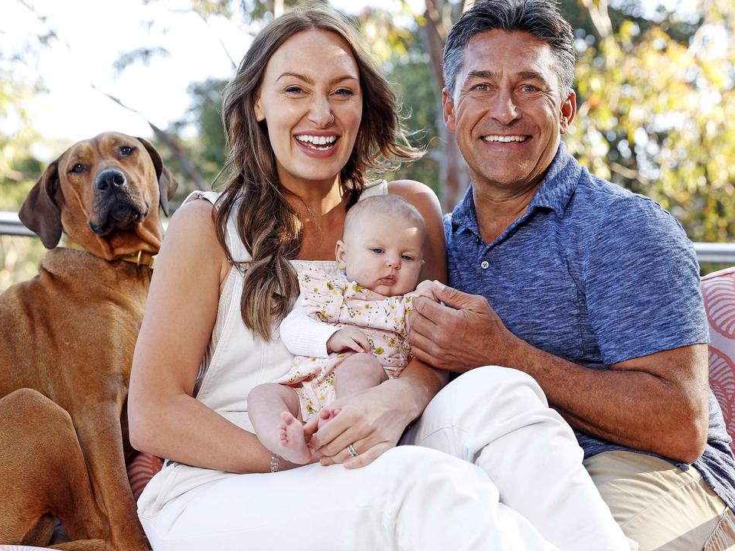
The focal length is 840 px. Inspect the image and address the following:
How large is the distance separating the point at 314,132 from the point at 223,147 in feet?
24.7

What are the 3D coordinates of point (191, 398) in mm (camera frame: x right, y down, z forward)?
(-439, 306, 2100)

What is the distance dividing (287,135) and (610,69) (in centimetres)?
444

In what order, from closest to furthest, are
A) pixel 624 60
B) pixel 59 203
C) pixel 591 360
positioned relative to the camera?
pixel 591 360
pixel 59 203
pixel 624 60

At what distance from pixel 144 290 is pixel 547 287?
1400mm

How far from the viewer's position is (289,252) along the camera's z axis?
2335 millimetres

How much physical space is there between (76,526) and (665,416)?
1.66m

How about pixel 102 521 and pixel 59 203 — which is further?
pixel 59 203

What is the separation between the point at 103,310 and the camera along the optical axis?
106 inches

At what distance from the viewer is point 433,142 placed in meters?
8.97

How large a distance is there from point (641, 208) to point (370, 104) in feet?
2.85

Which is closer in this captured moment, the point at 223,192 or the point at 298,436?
the point at 298,436

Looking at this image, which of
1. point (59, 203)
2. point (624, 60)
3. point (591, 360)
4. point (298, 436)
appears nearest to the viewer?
point (298, 436)

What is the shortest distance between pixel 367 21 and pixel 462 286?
14.7ft

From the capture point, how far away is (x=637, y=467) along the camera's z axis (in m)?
2.07

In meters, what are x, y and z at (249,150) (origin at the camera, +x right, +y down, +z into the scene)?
(-0.34, -0.36, 2.45)

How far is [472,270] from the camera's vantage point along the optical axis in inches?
98.0

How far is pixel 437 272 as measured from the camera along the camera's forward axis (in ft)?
8.22

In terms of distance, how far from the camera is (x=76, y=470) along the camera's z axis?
2435 millimetres

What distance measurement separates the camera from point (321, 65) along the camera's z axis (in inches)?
91.6

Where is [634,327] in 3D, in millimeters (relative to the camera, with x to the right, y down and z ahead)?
(655, 127, 2067)

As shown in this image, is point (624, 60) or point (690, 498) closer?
point (690, 498)

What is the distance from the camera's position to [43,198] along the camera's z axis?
3.00 metres
